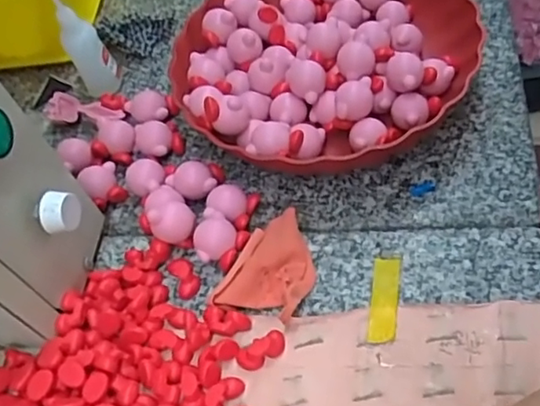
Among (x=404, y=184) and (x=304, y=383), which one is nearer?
(x=304, y=383)

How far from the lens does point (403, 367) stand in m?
0.350

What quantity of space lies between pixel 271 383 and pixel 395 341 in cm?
7.9

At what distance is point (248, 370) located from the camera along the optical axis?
1.217 ft

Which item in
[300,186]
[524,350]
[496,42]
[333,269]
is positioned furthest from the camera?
[496,42]

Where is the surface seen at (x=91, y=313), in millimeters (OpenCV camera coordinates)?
(-115, 73, 410)

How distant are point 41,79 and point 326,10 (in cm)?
28.3

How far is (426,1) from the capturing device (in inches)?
20.33

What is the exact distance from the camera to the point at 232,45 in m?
0.515

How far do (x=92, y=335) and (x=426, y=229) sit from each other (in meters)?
0.230

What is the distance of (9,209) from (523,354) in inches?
12.27

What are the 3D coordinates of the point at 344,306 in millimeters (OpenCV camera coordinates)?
(49, 68, 390)

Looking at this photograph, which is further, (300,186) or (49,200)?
(300,186)

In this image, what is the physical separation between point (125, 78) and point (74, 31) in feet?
0.215

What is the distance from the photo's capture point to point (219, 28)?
0.523 meters

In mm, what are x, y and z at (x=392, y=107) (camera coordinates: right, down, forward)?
(95, -73, 457)

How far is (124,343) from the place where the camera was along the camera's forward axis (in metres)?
0.389

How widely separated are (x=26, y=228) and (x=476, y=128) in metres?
0.327

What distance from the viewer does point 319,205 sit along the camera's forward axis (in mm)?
453

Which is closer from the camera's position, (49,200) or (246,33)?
(49,200)

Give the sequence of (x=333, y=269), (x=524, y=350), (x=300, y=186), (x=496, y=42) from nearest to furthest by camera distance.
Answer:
(x=524, y=350)
(x=333, y=269)
(x=300, y=186)
(x=496, y=42)

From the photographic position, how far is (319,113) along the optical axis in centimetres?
47.7

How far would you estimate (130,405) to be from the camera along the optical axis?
35.9cm
